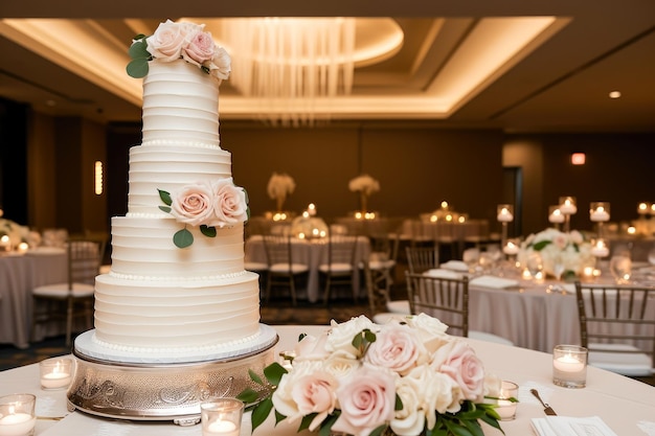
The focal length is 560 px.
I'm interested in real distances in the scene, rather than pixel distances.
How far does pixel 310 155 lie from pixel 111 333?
44.0 ft

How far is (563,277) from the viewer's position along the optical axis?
430cm

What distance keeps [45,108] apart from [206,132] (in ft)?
37.9

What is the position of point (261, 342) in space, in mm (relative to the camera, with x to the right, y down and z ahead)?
(-185, 346, 1565)

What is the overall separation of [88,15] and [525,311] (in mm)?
4792

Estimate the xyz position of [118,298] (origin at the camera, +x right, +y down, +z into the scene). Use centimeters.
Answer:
(-56, 22, 151)

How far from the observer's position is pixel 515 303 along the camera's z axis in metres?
3.89

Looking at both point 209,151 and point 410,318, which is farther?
point 209,151

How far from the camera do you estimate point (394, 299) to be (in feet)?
27.9

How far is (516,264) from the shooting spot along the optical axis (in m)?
5.05

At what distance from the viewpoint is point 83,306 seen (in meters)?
6.64

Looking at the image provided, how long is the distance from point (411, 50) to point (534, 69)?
6.64 feet

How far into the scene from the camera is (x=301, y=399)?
1.02 meters

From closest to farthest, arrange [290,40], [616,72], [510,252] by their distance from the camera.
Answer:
[510,252] < [290,40] < [616,72]

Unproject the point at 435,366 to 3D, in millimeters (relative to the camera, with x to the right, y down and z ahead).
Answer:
(203, 278, 1056)

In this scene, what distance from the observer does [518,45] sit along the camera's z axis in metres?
7.71

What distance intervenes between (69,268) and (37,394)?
14.6 ft

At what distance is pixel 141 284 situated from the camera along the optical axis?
1499 millimetres

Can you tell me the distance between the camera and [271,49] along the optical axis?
639cm

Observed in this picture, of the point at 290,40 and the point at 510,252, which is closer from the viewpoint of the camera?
the point at 510,252

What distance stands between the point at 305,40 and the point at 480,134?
8.33 m

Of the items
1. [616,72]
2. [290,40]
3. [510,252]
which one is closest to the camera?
[510,252]

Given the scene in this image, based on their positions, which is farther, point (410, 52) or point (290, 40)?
point (410, 52)
